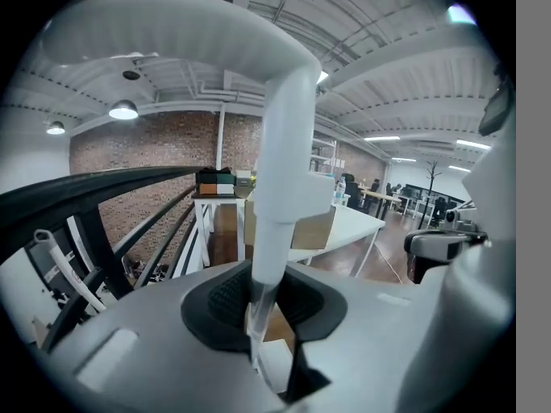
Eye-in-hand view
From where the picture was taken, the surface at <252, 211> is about 0.32 m away.
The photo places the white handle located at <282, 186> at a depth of 0.06 m.
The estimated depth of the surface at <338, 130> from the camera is 3.29 m.
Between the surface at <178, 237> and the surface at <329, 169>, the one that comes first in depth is the surface at <178, 237>.
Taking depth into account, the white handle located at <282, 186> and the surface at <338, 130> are 4.84 m apart.
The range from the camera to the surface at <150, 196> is 2.34 m.
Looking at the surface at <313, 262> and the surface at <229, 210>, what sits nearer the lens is the surface at <313, 262>.
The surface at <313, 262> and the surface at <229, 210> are 2.02 m apart.
